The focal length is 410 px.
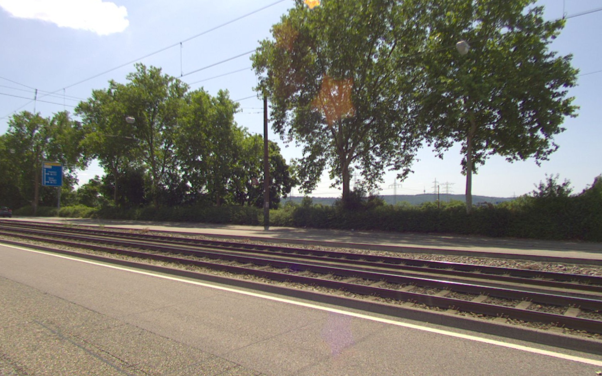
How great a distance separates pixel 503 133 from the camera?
25.3 metres

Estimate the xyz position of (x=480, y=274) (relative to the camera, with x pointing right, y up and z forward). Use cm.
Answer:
(440, -205, 1025)

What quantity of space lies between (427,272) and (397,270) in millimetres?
765

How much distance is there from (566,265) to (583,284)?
2.84 m

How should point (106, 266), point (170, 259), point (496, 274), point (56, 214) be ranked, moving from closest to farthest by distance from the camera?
point (496, 274)
point (106, 266)
point (170, 259)
point (56, 214)

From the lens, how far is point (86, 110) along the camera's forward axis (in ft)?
167

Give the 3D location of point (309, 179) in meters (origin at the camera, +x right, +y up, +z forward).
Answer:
(0.70, 0.68, 33.55)

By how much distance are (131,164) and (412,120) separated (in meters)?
34.9

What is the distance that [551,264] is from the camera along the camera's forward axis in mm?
10507

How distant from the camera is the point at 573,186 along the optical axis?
23050 millimetres

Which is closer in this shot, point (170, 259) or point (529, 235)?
point (170, 259)

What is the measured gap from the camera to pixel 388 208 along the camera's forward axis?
2904cm

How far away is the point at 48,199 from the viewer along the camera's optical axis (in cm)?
7500

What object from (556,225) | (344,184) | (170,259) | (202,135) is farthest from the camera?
(202,135)

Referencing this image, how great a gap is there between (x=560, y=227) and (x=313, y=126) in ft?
54.9

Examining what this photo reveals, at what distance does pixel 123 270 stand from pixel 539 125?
22.5 m

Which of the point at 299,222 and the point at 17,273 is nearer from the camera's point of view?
the point at 17,273

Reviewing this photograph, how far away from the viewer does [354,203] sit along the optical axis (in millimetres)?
29997

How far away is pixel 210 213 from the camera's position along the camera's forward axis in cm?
3861

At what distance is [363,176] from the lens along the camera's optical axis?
33.6 meters

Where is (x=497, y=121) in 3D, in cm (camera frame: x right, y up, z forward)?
(1213, 399, 2612)

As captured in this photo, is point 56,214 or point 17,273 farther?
point 56,214

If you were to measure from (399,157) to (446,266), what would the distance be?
760 inches
